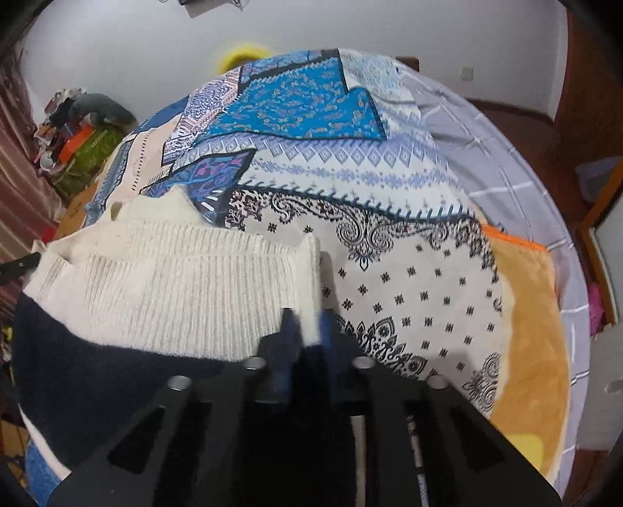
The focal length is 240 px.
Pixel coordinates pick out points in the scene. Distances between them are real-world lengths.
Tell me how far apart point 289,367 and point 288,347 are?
0.49 inches

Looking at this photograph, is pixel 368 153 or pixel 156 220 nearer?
pixel 156 220

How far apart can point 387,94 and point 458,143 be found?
142 mm

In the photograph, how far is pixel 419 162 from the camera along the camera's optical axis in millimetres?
210

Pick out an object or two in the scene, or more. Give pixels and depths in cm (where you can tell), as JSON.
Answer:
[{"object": "orange blanket", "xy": [530, 324]}, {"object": "sweater", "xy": [164, 289], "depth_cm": 13.3}]

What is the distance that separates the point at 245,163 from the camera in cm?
21.2

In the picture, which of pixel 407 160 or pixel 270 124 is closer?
pixel 407 160

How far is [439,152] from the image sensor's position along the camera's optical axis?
236mm

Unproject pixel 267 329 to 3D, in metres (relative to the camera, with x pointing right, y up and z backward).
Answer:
(-0.020, -0.038, -0.124)

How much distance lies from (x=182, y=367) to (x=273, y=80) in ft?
1.61

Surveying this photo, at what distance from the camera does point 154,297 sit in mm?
130

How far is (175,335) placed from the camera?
0.12 metres

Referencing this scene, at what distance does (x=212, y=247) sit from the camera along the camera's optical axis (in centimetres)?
15.1

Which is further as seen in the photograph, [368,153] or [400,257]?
[368,153]

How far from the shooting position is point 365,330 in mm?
156

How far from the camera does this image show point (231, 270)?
143 mm

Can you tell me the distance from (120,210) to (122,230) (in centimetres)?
7.2

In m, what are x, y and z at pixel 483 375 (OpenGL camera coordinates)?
(0.135, -0.088, -0.128)
